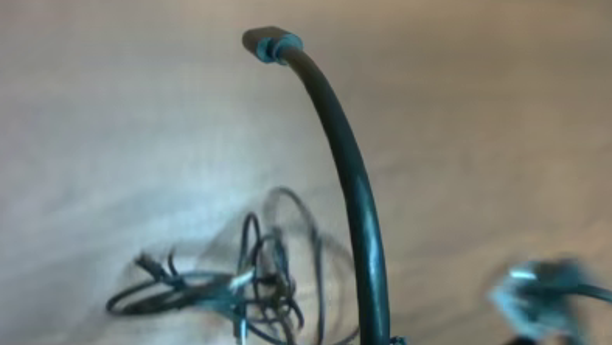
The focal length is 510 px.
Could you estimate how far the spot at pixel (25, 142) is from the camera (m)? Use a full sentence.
The distance between the lens and the spot at pixel (25, 142) is 0.480m.
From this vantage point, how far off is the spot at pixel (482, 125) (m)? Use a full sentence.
The spot at pixel (482, 125) has a depth from the camera of 0.658m.
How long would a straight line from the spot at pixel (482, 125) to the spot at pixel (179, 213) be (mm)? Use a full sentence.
The spot at pixel (179, 213) lies at a distance from the spot at pixel (482, 125) of about 402mm.
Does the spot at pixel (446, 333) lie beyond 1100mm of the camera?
no
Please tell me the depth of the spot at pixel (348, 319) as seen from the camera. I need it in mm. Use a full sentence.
The z-distance from the camera to the spot at pixel (348, 319) is 530mm.
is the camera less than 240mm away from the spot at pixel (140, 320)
no
